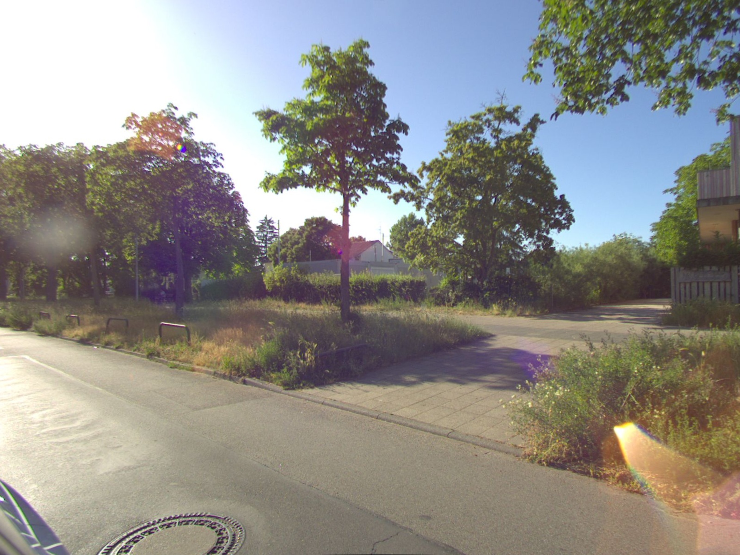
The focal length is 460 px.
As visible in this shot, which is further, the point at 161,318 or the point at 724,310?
the point at 161,318

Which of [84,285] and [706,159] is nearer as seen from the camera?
[706,159]

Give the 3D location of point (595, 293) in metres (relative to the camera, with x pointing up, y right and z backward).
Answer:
(-0.58, 8.53, -17.23)

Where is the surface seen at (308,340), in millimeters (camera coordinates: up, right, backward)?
(-1110, -1113, -8433)

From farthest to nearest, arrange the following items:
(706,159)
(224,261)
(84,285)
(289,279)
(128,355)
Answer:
1. (84,285)
2. (706,159)
3. (224,261)
4. (289,279)
5. (128,355)

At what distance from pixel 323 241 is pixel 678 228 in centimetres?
3616

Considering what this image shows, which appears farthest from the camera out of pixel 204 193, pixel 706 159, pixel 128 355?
pixel 706 159

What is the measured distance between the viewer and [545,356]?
843 cm

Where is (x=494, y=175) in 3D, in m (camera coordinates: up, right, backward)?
(3.31, 4.19, -15.37)

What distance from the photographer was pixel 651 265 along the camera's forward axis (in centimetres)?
2716

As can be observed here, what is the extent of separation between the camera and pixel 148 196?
1415 cm

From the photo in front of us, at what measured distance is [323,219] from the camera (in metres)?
52.0

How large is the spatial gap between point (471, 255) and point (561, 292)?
3.64 metres

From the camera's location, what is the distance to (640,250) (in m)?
26.9

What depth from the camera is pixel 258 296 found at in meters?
28.2

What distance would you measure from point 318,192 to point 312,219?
4243cm

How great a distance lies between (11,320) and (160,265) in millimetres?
17080

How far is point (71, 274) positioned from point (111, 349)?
48.1 m

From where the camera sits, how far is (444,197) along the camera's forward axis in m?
16.5

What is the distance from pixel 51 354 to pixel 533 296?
14.9 metres

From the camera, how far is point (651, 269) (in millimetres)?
26809

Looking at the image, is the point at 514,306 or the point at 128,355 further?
the point at 514,306

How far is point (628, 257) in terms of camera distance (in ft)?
69.6
